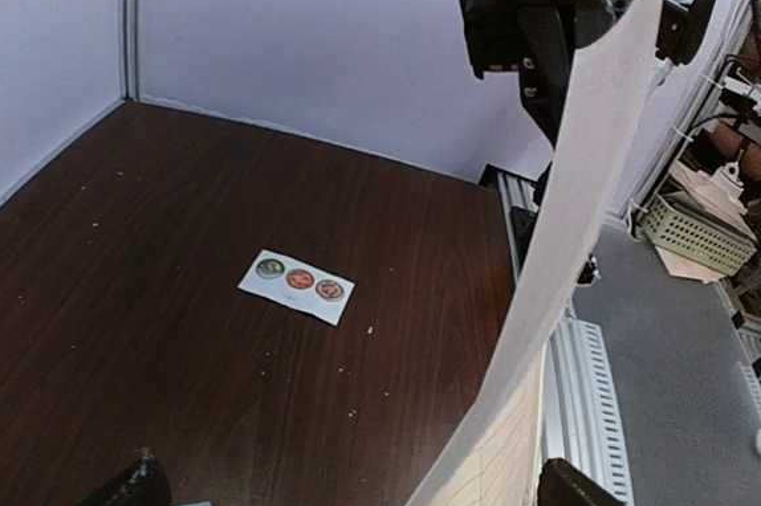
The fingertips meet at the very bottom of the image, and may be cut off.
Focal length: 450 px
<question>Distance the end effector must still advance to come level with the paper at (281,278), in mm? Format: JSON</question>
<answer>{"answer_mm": 377}</answer>
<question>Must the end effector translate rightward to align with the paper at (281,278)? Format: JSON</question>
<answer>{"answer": false}</answer>
